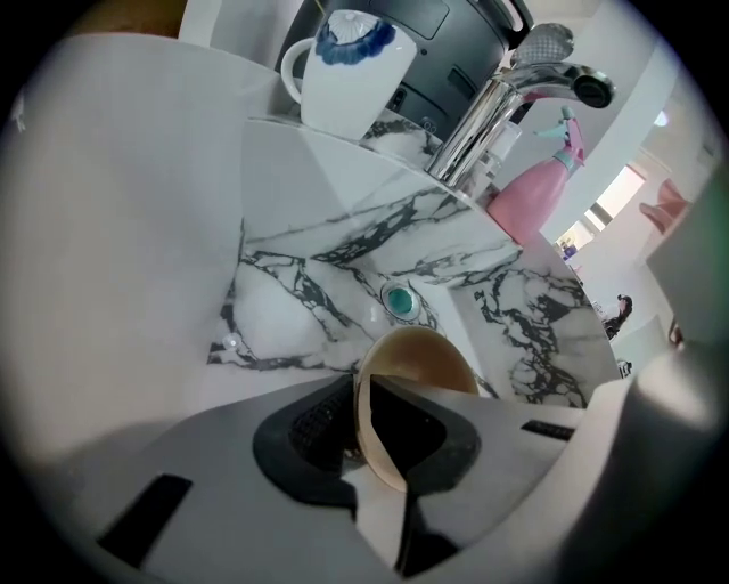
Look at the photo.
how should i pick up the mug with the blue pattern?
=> hold it by the handle and keep it upright in case there's something in it.
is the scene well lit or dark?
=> well lit
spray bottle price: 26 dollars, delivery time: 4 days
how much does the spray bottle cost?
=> the spray bottle costs 26 dollars.
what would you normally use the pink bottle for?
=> it's normally used for spraying water or another liquid.
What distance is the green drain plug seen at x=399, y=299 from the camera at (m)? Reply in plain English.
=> It's roughly 0.225 m from the lens.
